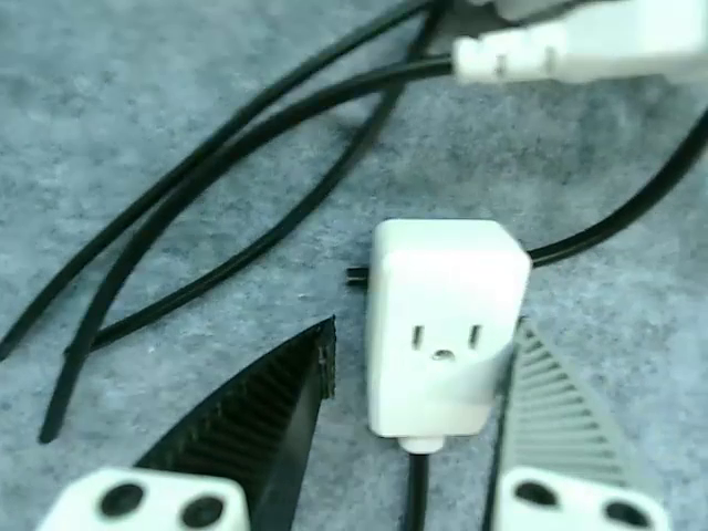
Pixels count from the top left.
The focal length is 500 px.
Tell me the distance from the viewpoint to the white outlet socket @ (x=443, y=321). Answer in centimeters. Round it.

10

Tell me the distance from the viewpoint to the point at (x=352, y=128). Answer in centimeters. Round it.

11

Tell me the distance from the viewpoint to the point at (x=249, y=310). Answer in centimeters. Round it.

12

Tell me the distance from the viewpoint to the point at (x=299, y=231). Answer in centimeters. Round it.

12

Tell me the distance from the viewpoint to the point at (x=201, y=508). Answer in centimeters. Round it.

7

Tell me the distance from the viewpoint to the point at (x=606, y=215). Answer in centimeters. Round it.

12

